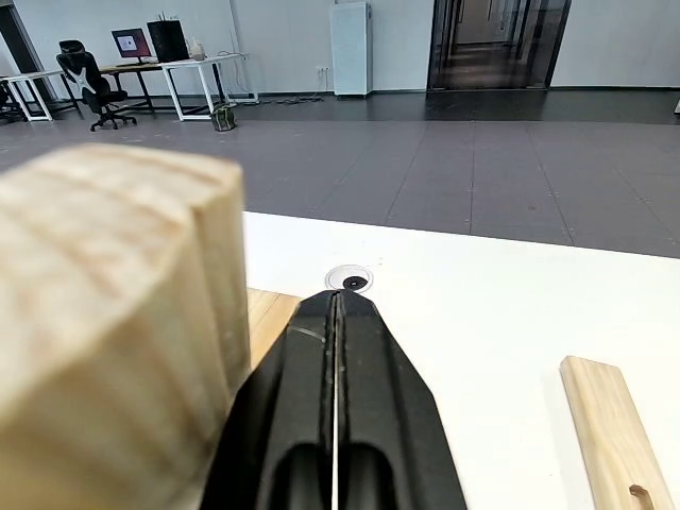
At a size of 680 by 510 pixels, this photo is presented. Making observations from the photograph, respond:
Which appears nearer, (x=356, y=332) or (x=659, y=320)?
(x=356, y=332)

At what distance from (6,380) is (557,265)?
0.45m

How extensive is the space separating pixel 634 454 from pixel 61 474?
0.29 m

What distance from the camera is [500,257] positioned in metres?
0.40

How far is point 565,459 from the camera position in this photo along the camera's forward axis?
0.21 m

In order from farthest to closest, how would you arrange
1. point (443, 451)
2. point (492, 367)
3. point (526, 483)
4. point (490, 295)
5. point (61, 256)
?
point (490, 295) → point (492, 367) → point (526, 483) → point (443, 451) → point (61, 256)

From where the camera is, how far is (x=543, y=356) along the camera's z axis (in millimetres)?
282

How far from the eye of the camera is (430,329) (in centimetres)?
31.3

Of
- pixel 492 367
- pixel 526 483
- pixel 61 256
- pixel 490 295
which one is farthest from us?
pixel 490 295

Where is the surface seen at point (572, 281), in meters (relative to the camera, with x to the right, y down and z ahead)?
(0.257, 0.007, 0.356)

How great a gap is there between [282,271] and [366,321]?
34.1 centimetres

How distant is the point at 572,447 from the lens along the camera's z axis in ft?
0.72

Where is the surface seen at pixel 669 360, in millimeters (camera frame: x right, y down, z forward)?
(280, 73, 269)

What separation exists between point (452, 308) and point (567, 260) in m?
0.17

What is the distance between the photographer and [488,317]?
0.32 meters

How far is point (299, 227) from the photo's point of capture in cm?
49.1

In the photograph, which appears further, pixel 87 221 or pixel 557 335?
pixel 557 335

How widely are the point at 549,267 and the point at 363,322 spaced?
38.6cm

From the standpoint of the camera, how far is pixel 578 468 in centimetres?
21.0

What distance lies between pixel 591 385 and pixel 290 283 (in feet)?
0.97

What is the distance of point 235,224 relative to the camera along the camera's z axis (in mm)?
49

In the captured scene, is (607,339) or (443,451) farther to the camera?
(607,339)

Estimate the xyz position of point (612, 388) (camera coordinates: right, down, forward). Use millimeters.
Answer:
(202, 84, 237)
